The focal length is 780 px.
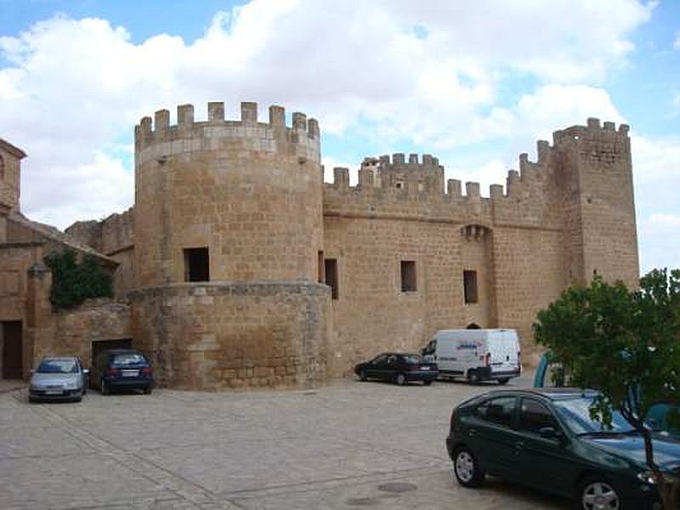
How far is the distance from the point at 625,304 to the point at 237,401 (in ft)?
46.2

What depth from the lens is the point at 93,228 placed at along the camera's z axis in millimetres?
35312

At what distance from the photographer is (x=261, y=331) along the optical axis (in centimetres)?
2262

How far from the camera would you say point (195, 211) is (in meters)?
23.1

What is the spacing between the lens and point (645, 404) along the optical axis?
22.5ft

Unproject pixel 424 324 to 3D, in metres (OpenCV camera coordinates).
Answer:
(3.20, 2.62, 29.41)

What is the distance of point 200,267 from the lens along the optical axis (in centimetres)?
2530

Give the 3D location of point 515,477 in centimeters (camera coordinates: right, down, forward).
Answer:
(198, 251, 878)

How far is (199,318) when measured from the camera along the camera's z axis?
2248 centimetres

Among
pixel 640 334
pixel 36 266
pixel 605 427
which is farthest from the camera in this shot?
pixel 36 266

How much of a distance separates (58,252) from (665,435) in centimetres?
2186

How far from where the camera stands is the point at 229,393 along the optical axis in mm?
21578

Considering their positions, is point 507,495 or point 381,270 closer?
point 507,495

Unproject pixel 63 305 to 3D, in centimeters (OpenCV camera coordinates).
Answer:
(-883, 161, 2480)

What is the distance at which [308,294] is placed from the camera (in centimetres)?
2361

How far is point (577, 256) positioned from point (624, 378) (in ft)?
89.7

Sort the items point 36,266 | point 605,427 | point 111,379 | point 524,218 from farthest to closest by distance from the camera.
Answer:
point 524,218 > point 36,266 > point 111,379 > point 605,427

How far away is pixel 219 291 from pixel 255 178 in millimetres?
3510

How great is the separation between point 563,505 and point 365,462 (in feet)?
11.1

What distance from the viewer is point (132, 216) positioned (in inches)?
1210

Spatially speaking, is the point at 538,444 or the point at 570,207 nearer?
the point at 538,444

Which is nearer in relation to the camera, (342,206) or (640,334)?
(640,334)

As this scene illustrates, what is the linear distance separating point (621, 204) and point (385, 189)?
1191cm
